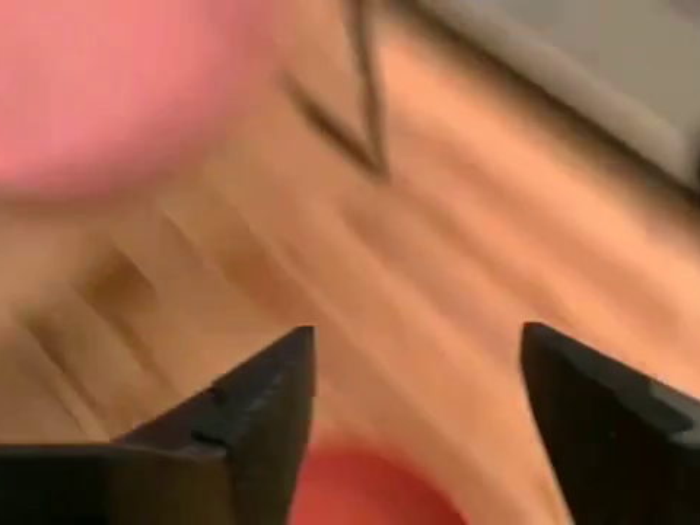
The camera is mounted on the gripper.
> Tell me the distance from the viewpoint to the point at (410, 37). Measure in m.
The point at (410, 37) sits about 0.423 meters away.
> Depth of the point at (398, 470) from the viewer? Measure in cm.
The camera is 30.5 centimeters from the point at (398, 470).
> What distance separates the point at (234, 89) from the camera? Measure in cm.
It's about 23.9 centimeters away.
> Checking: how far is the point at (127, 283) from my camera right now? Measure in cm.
Around 37.2 centimeters.
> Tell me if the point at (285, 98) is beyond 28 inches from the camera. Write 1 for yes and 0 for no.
0
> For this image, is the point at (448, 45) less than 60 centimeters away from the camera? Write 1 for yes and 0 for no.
1
